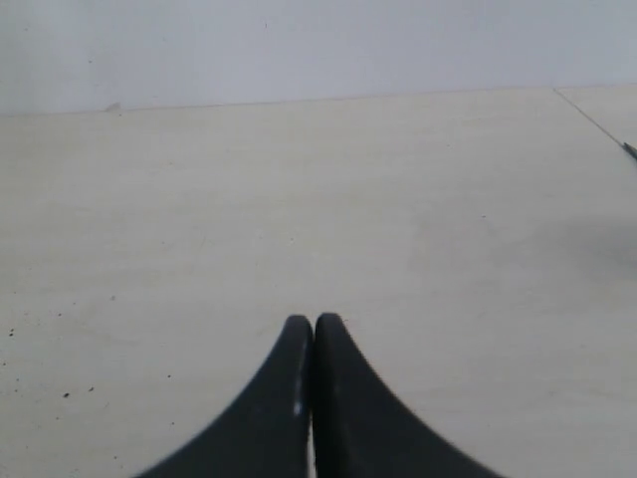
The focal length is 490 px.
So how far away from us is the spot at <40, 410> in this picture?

Relative to the camera, the spot at <40, 410> sits at a depth of 29.2 centimeters.

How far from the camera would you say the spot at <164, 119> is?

The distance between the lens and the spot at <164, 119> is 63.8 centimeters.

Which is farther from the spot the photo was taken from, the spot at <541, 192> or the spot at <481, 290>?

Between the spot at <541, 192> and the spot at <481, 290>, the more distant from the lens is the spot at <541, 192>.

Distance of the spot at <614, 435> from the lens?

Along the camera's viewing axis, the spot at <614, 435> is 26.4 centimeters out.

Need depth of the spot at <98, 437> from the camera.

In this image, the depth of the spot at <98, 437> is roughly 27.6 centimeters.

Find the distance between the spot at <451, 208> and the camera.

The camera is separated from the spot at <451, 208> by 44.4 centimeters.

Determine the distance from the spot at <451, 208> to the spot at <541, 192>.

The Euclidean distance from the spot at <451, 208> to the spot at <541, 192> measures 8.9 centimeters.

